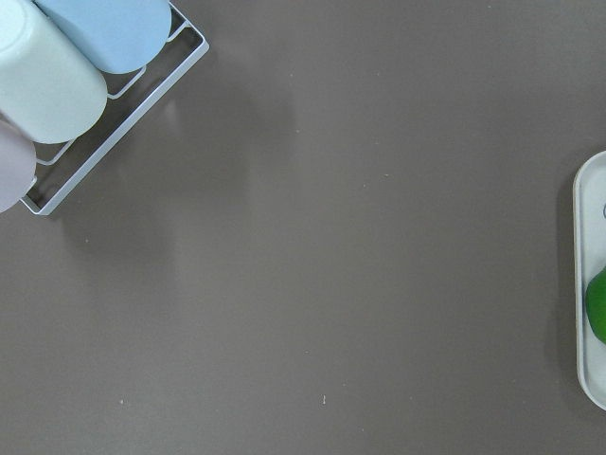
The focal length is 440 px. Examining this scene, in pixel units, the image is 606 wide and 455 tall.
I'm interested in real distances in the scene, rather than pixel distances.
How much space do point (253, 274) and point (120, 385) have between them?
15.9cm

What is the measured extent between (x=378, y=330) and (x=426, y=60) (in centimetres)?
24.5

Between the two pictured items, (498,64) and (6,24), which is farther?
(498,64)

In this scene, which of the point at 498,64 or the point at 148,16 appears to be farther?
the point at 498,64

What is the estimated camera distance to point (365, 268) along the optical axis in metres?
0.392

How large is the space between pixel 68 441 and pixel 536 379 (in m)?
0.422

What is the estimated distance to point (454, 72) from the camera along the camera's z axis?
393 millimetres

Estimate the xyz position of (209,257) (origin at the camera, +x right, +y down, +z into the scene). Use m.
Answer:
(-0.086, 0.025, 0.402)

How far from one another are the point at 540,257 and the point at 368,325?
0.159 meters

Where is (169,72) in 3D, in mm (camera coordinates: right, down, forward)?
(-124, -147, 411)

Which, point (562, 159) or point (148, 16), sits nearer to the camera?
point (148, 16)

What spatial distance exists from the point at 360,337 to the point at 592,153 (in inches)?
10.18

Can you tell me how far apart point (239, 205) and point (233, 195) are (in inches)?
0.40

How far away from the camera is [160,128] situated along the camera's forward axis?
41.1cm

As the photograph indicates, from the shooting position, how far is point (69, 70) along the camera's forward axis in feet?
0.966

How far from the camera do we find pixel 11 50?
0.852 ft

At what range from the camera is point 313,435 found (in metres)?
0.388

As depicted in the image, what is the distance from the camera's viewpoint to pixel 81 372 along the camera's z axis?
1.331ft

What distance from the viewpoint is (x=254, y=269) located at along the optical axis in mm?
399

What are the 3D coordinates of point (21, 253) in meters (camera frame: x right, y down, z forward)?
(-0.267, 0.022, 0.415)

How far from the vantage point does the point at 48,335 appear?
41.0 cm

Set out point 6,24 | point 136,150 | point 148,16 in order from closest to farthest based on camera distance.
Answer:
point 6,24, point 148,16, point 136,150

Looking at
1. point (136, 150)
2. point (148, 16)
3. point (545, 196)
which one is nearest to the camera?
point (148, 16)
